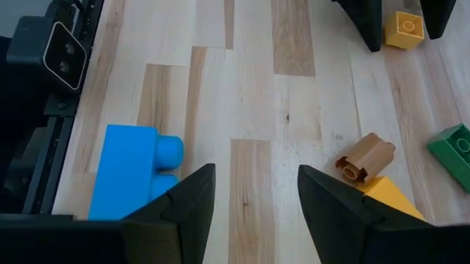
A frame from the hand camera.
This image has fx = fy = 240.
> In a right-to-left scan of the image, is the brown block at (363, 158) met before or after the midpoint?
Before.
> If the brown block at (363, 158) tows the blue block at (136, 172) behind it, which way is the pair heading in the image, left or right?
Right.
